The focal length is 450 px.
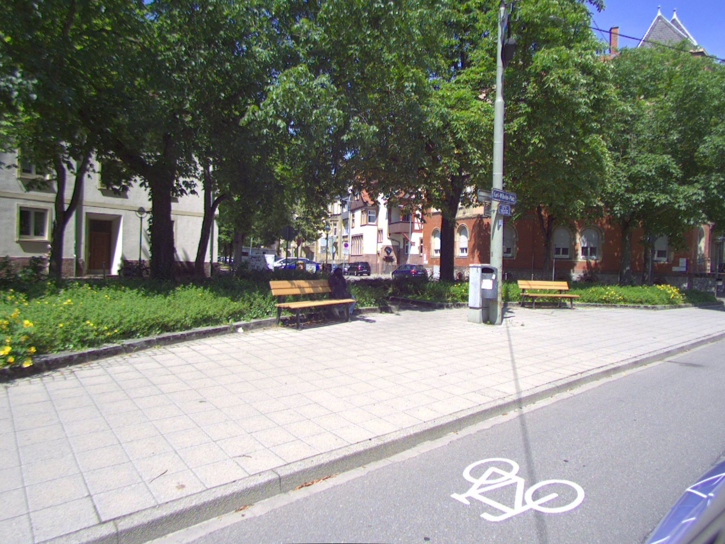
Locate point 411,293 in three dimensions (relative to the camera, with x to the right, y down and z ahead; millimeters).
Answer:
(1646, 716, 15308)

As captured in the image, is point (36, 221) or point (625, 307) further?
point (36, 221)

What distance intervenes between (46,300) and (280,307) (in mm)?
3683

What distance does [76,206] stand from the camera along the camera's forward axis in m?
23.3

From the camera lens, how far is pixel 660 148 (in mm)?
20614

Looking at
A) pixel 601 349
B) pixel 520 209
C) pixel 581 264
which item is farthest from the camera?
pixel 581 264

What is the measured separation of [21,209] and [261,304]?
2013 centimetres

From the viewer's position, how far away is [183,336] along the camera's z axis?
21.4 ft

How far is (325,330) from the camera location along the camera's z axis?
8.03 m

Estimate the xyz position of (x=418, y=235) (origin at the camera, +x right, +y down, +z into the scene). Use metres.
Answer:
(6.82, -4.31, 55.12)

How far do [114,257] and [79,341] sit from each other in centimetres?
2273

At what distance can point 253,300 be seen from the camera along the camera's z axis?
867 cm

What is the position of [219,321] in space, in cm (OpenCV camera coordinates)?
(-240, 80, 744)

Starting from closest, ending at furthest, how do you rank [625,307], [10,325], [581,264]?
[10,325], [625,307], [581,264]

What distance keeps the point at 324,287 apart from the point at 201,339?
3182 mm

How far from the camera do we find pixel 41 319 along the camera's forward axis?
5.31 m

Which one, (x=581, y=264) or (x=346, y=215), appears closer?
(x=581, y=264)

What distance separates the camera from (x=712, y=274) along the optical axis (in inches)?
1307

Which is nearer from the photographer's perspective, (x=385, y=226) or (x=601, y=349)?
(x=601, y=349)

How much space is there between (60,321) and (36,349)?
0.85m

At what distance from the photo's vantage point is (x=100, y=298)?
6805 mm

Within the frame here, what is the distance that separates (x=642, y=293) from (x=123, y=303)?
1688 centimetres

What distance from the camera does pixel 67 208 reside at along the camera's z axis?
19.9m
